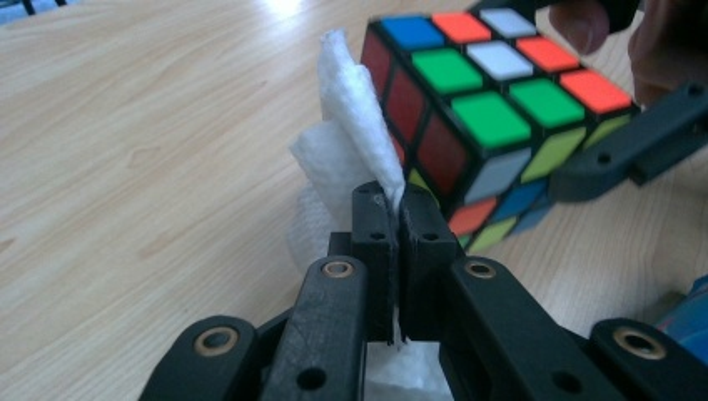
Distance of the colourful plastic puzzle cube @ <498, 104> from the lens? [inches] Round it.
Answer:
Its depth is about 3 inches.
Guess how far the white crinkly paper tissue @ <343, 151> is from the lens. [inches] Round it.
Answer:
The depth is 4 inches.
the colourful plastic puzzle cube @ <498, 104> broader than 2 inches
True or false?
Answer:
true
